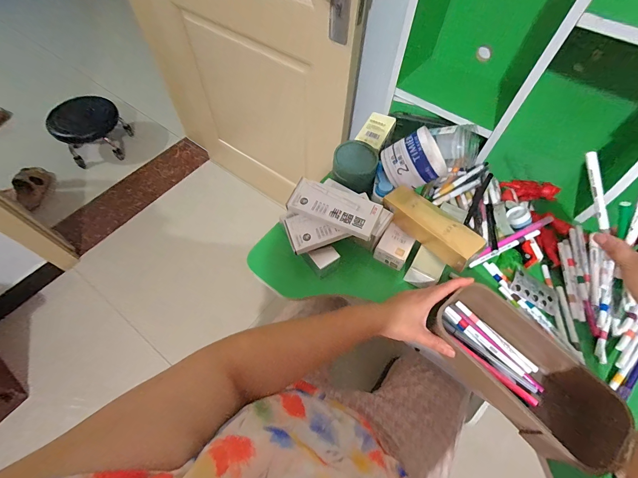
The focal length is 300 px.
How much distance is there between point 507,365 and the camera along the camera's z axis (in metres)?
0.449

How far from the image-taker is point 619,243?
0.348 meters

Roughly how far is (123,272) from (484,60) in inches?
62.83

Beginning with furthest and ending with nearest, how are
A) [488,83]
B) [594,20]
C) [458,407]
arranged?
[488,83]
[458,407]
[594,20]

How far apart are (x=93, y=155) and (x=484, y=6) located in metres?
1.657

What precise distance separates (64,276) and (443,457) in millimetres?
1474

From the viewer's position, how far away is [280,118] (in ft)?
6.309

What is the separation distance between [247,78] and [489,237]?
150.9 centimetres

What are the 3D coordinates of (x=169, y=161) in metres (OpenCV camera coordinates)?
(-0.775, -0.402, 1.573)

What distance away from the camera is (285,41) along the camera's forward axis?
60.35 inches

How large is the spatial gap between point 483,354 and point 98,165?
70.34 inches

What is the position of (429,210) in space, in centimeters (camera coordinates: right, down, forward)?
(18.4, -4.7, 50.5)

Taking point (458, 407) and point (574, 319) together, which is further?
point (458, 407)

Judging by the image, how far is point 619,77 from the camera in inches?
22.11

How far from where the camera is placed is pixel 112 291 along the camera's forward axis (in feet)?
4.611

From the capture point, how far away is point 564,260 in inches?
21.26

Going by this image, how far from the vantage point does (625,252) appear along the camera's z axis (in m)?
0.339

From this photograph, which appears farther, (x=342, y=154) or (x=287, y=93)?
(x=287, y=93)

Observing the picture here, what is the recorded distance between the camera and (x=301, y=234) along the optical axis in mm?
503

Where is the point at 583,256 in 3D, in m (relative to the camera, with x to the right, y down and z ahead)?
(0.467, 0.031, 0.533)

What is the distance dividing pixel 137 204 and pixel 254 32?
1.010 m

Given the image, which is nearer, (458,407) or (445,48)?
(458,407)

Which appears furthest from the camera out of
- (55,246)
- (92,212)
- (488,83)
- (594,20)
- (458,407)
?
(92,212)
